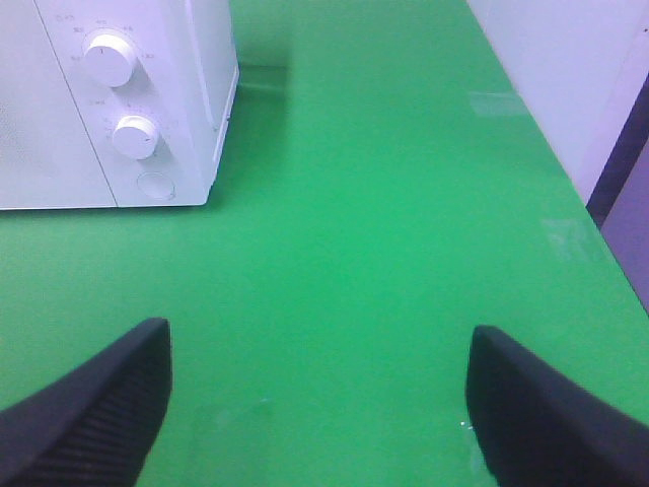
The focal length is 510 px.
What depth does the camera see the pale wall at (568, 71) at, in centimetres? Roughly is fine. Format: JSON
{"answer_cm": 58}
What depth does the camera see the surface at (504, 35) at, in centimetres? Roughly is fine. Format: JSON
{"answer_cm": 74}
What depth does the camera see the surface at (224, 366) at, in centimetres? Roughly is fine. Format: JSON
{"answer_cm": 42}
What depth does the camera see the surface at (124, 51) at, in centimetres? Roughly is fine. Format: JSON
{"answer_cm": 40}
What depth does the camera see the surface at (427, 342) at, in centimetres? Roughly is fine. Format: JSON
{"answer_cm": 43}
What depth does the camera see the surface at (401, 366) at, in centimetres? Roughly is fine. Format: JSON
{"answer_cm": 41}
